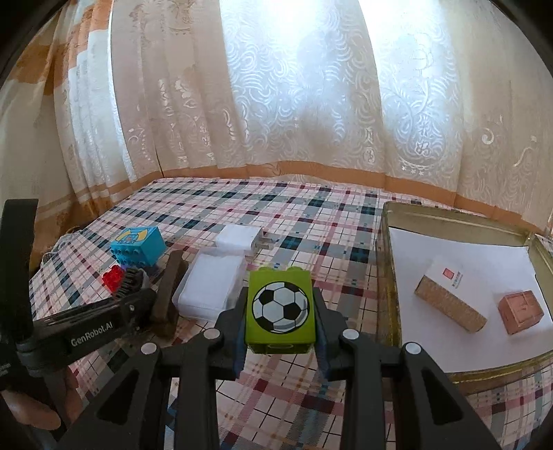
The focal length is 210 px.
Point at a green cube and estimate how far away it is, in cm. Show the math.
Pixel: (279, 310)
Edge pixels: (246, 310), (313, 309)
Span in pixels = √((313 - 246)² + (310 - 309)²) = 67 px
Real span ≈ 3.1 cm
Depth = focal length · real span / span in pixels = 210 · 3.1 / 67 = 9.7 cm
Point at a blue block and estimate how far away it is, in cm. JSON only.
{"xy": [139, 247], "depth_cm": 19.5}
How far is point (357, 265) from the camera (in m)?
0.217
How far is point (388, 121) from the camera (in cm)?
28.0
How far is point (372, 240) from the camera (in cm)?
25.0
